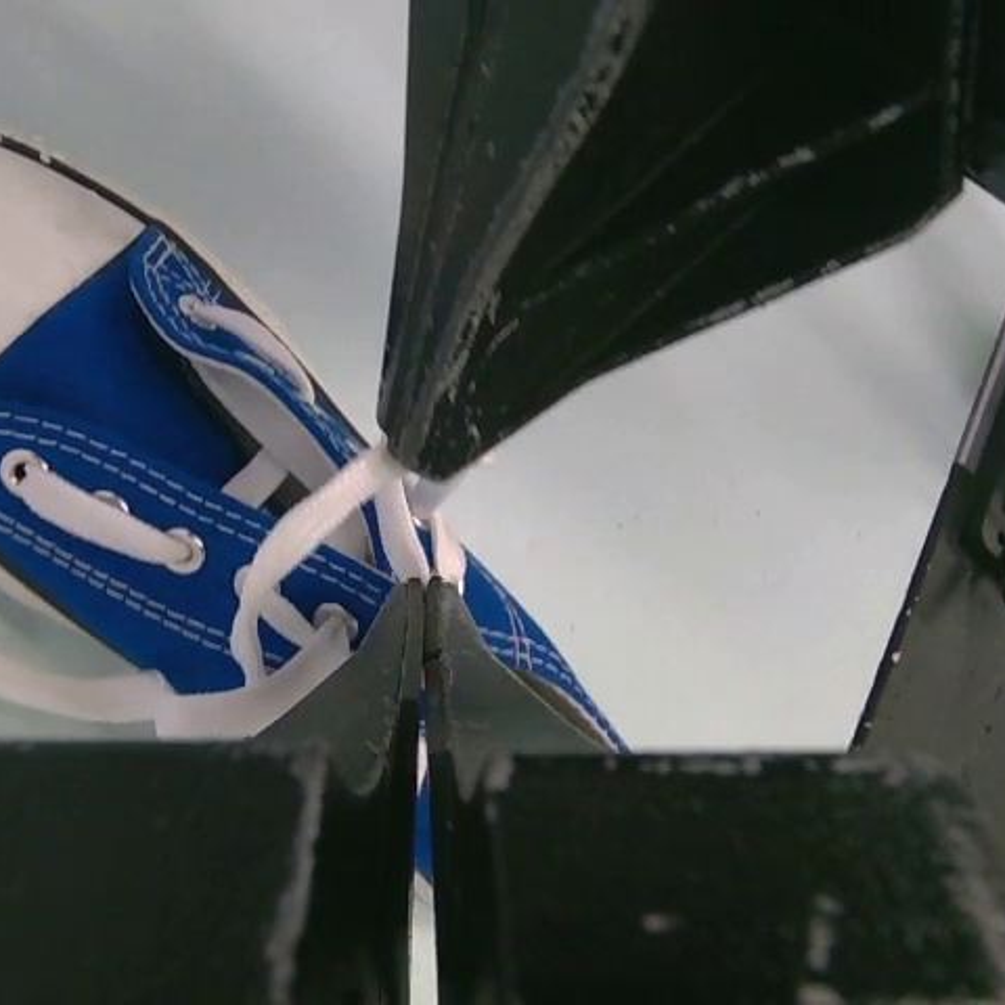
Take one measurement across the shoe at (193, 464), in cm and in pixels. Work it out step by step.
Physical size ≈ 10.8 cm
Edges: (91, 719), (258, 303)
Size in the image = √((258 - 91)² + (719 - 303)²) = 448 px
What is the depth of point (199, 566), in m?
0.160
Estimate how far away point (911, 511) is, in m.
0.343
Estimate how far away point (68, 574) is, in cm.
16.3
